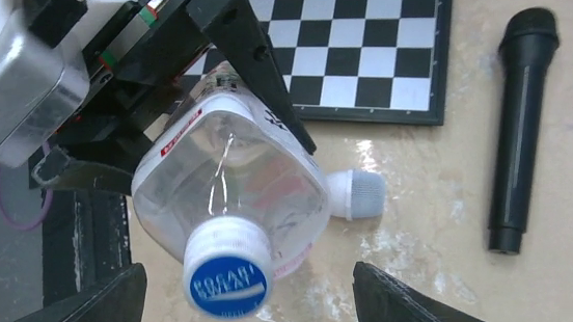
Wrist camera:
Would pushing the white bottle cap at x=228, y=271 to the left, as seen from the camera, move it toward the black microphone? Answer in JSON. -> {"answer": "no"}
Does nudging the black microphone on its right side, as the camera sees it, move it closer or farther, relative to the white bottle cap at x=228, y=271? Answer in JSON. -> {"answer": "closer"}
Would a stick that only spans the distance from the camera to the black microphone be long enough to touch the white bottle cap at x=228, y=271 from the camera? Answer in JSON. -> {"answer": "yes"}
